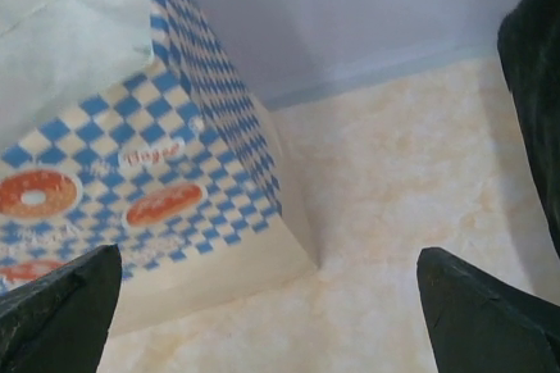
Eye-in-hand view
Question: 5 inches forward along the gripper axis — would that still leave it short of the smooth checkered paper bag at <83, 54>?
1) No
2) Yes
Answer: 2)

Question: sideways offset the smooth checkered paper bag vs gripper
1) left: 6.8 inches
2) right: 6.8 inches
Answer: 1)

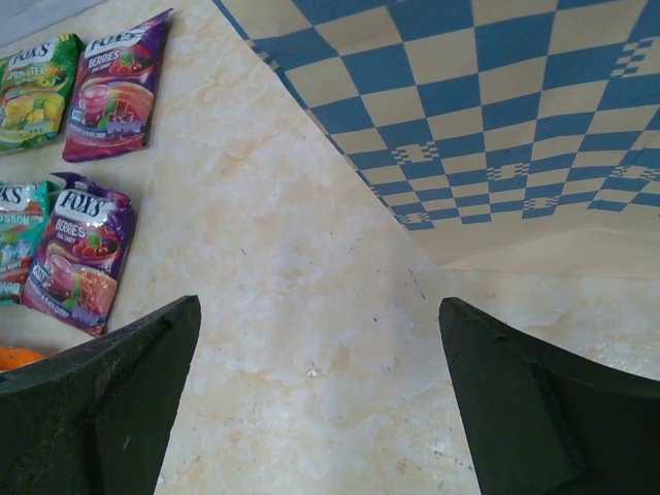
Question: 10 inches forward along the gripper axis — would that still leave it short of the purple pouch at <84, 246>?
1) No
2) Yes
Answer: 1)

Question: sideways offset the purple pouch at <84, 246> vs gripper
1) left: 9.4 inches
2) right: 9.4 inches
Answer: 1)

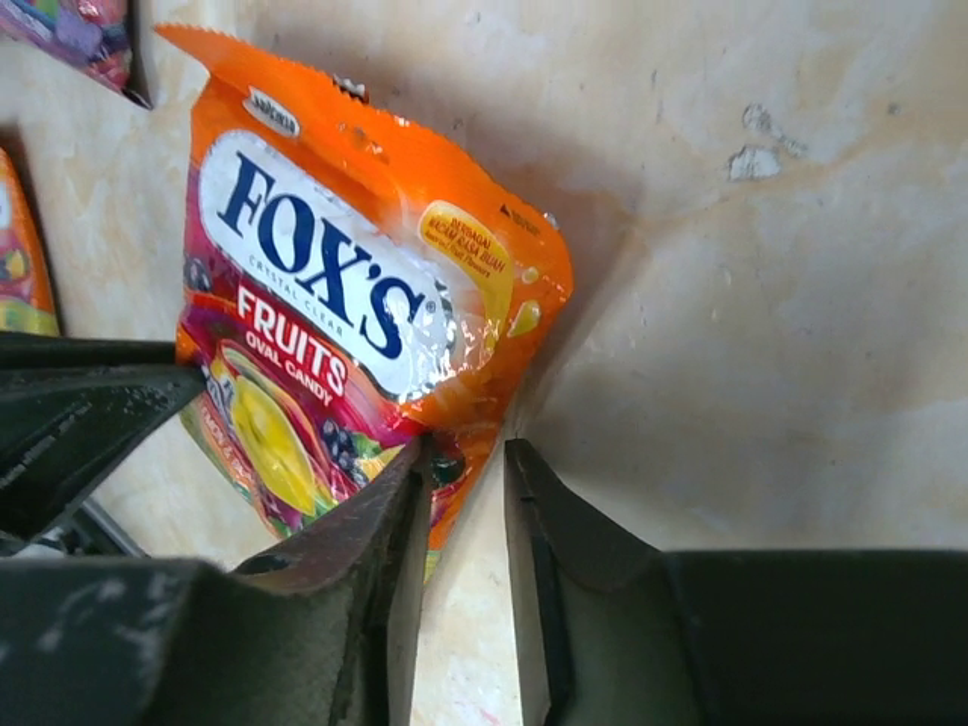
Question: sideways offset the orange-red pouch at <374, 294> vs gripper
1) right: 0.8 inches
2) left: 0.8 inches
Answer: 2)

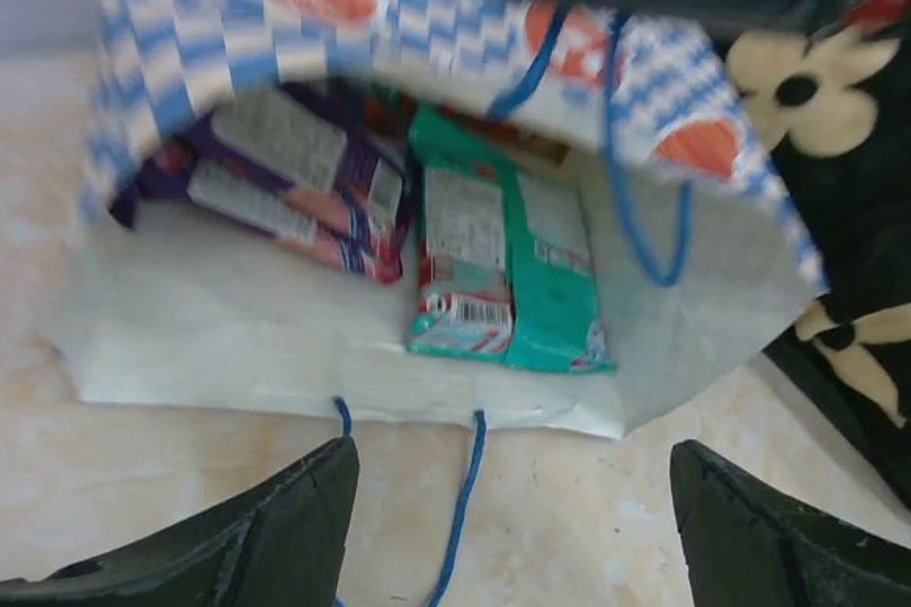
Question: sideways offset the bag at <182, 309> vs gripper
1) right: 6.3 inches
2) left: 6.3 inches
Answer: 2)

